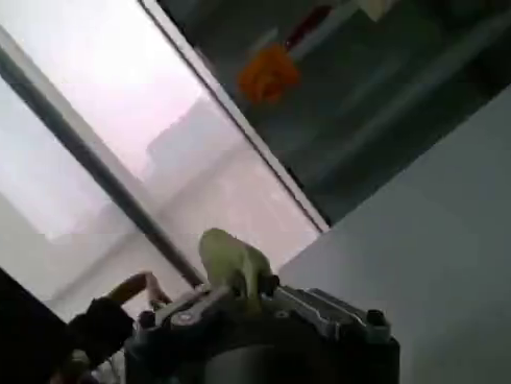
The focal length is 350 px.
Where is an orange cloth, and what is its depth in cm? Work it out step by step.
Location: (271, 73)
Endpoints: (246, 96), (289, 57)
Span in the image = sqrt((289 - 246)^2 + (96 - 57)^2) = 58 px
True span ≈ 18.4 cm
Depth = focal length * true span / span in the image = 350 * 18.4 / 58 = 111.0 cm
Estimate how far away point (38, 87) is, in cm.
163.1
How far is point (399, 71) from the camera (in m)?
1.426
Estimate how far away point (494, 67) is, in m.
1.437
